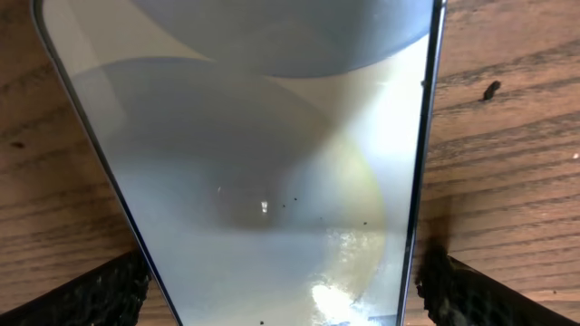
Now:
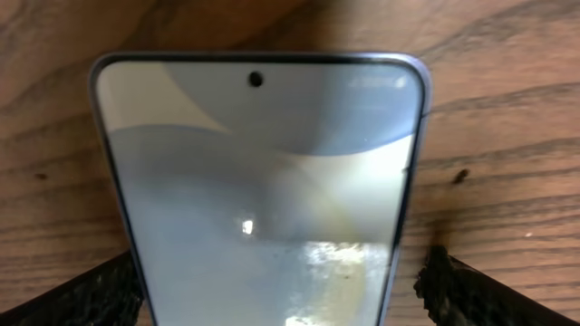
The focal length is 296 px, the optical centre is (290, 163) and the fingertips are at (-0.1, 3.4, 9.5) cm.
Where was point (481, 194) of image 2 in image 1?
[518, 110]
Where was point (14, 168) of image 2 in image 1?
out of view
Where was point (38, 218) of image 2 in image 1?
[27, 194]
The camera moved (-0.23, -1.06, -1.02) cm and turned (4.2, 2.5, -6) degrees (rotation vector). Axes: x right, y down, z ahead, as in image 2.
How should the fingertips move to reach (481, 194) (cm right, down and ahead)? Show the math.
Match in image 1: (518, 110)
Lens distortion: small
With the camera's turn undone = (518, 110) rotated by (-4.2, -2.5, 6) degrees = (500, 156)
Shift in y = 156 - 194 = -38 px
Pixels from centre = 156 - 163 = -7 px
Depth = (focal length · move down - pixels from centre · move ahead) / shift = (296 · (-1.06) - (-7) · (-1.02)) / (-38) = (-313.76 - 7.14) / (-38) = -320.9 / (-38) = 8.4 cm
Right of the camera = (x - centre x) · depth / focal length = (481 - 290) · 8.4 / 296 = 5.4 cm
Down from the camera = (y - centre y) · depth / focal length = (194 - 163) · 8.4 / 296 = 0.9 cm
From the fingertips = (right, down, depth) - fingertips = (5.4, 0.9, 8.4) - (-0.1, 3.4, 9.5) = (5.5, -2.5, -1.1) cm
Would the fingertips close on that exact spot? no
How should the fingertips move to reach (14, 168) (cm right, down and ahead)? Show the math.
Match in image 1: out of view, so can't triangulate
Depth by eye ≈ 8.2 cm
Right of the camera = (x - centre x) · depth / focal length = (14 - 290) · 8.2 / 296 = -7.6 cm
Down from the camera = (y - centre y) · depth / focal length = (168 - 163) · 8.2 / 296 = 0.1 cm
From the fingertips = (right, down, depth) - fingertips = (-7.6, 0.1, 8.2) - (-0.1, 3.4, 9.5) = (-7.5, -3.3, -1.3) cm
Would the fingertips close on that exact spot? no
